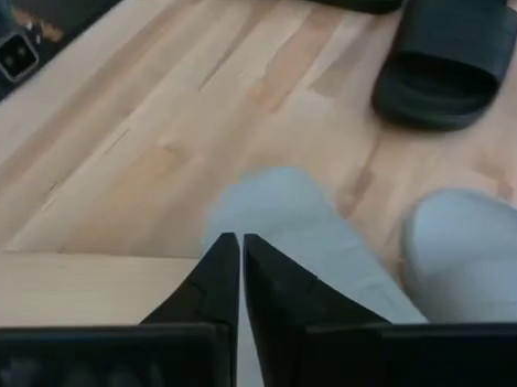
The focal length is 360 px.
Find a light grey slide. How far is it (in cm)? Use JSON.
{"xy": [486, 261], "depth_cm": 19.4}
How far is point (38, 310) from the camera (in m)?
0.24
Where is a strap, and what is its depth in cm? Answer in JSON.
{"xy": [460, 29], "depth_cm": 33.3}
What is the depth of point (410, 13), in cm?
35.6
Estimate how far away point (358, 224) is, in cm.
30.3
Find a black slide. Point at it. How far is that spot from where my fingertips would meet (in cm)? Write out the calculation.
Where the fingertips would meet: pixel (248, 247), depth ≈ 10.9 cm
Black slide: pixel (448, 62), depth ≈ 33.0 cm
Forward = object depth − fingertip depth = 33.0 − 10.9 = 22.1 cm
Right of the fingertips ≈ 20.7 cm
Down from the fingertips ≈ -13.3 cm
Distance = √(forward² + right² + down²) = √(22.1² + 20.7² + (-13.3)²) = 33.1 cm
